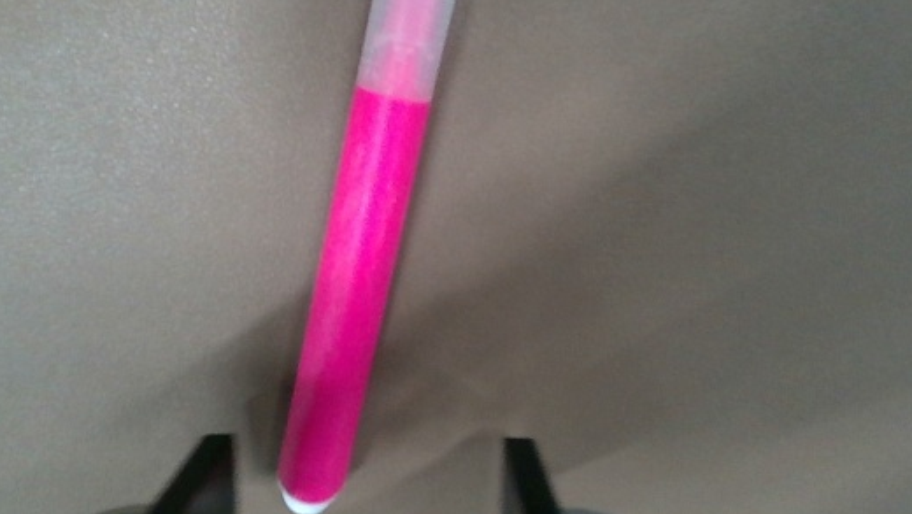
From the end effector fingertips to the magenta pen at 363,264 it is 5.7cm.
